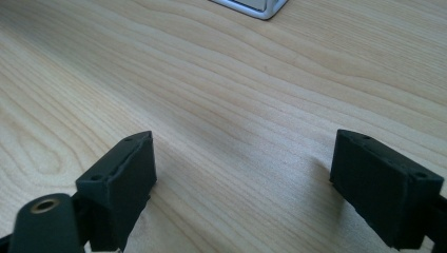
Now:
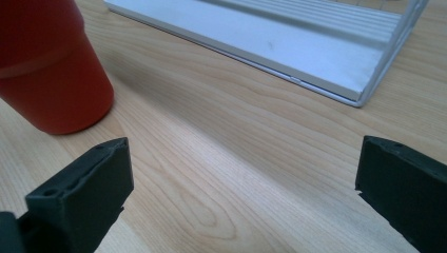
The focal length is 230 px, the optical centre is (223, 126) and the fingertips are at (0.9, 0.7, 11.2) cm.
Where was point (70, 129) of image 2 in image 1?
out of view
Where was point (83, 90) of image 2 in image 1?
out of view
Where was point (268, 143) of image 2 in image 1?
[147, 67]
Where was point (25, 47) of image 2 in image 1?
out of view
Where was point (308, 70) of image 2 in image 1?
out of view
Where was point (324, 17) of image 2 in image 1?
out of view
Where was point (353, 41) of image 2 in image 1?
out of view
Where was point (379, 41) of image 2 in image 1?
out of view
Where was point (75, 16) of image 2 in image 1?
out of view
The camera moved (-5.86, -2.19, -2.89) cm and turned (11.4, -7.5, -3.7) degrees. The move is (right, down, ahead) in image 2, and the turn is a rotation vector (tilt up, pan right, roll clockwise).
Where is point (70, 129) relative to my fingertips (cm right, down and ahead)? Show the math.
In image 1: out of view, so can't triangulate
Estimated depth ≈ 18.7 cm
Right of the camera ≈ -12.6 cm
Down from the camera ≈ 0.2 cm
From the fingertips = (right, down, depth) − fingertips = (-12.6, 0.2, 18.7) − (0.9, 0.7, 11.2) = (-13.5, -0.5, 7.5) cm
Would the fingertips close on that exact spot? no
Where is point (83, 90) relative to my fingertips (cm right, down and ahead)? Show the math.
In image 1: out of view, so can't triangulate
Estimated depth ≈ 17.9 cm
Right of the camera = (x − centre x) × depth / focal length = (83 − 223) × 17.9 / 230 = -10.9 cm
Down from the camera = (y − centre y) × depth / focal length = (90 − 126) × 17.9 / 230 = -2.8 cm
From the fingertips = (right, down, depth) − fingertips = (-10.9, -2.8, 17.9) − (0.9, 0.7, 11.2) = (-11.8, -3.5, 6.7) cm
Would the fingertips close on that exact spot? no
